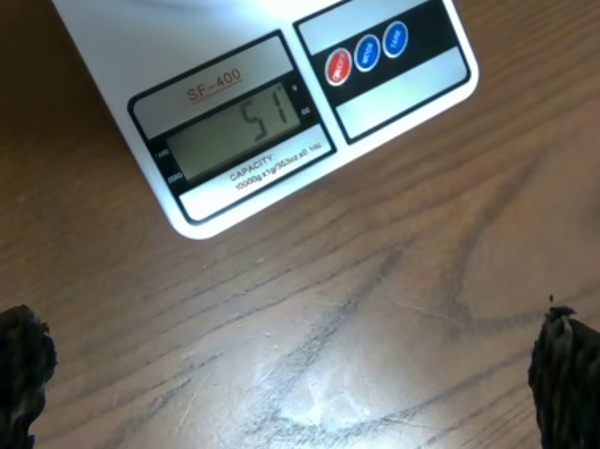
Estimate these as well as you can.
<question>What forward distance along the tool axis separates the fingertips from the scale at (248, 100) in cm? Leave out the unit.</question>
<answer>12.5</answer>
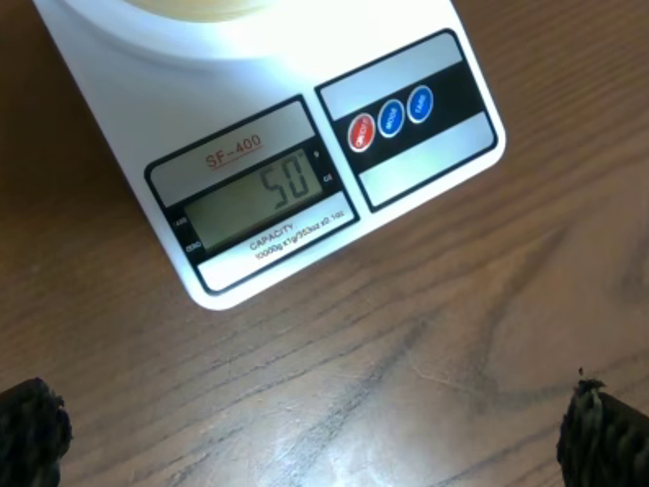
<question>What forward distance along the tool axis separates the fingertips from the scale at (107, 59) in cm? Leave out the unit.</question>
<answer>12.7</answer>
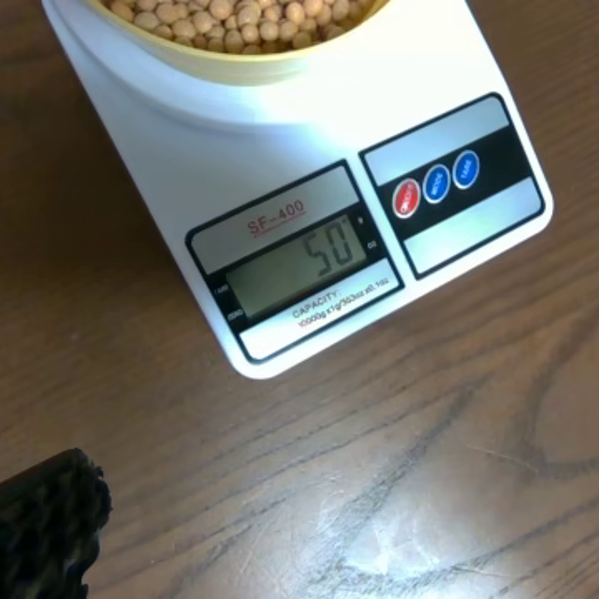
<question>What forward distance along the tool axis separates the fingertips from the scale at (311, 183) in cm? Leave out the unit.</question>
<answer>13.2</answer>
